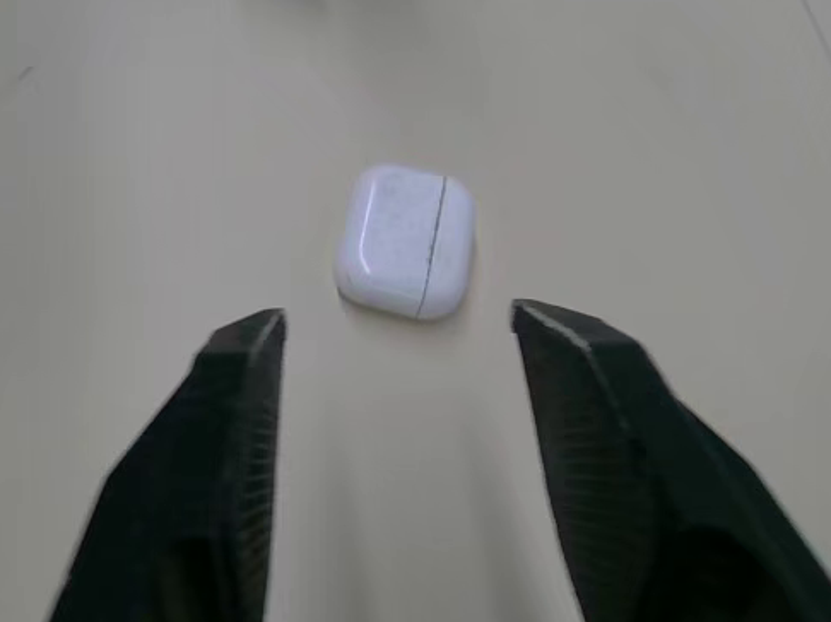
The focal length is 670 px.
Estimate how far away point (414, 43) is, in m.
0.266
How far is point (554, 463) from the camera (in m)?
0.083
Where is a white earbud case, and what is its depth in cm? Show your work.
Position in the image: (404, 240)
Edges: (391, 313), (427, 172)
Apparent span = sqrt((427 - 391)^2 + (313 - 172)^2) = 146 px
Physical span ≈ 4.8 cm
Depth = focal length * physical span / apparent span = 670 * 4.8 / 146 = 22.0 cm
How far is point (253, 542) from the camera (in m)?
0.071
